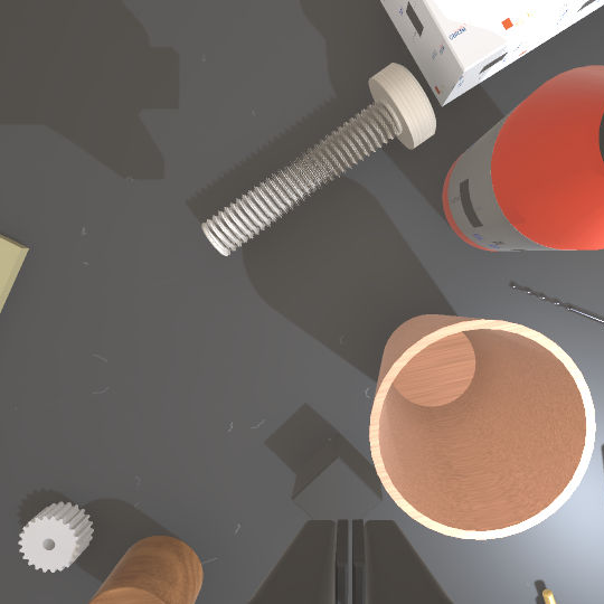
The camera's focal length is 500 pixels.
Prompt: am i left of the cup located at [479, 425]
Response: yes

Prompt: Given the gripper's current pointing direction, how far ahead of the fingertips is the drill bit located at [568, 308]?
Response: 16.3 cm

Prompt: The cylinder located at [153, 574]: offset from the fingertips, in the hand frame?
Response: 9.7 cm to the left, 9.0 cm down, 14.2 cm forward

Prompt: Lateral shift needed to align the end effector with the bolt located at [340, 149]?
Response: 0.5 cm to the left

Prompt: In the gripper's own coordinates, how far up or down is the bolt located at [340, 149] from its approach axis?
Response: 11.6 cm up

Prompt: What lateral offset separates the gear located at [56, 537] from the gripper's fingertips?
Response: 15.4 cm to the left

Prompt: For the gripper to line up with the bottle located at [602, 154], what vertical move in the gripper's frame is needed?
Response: 8.5 cm up

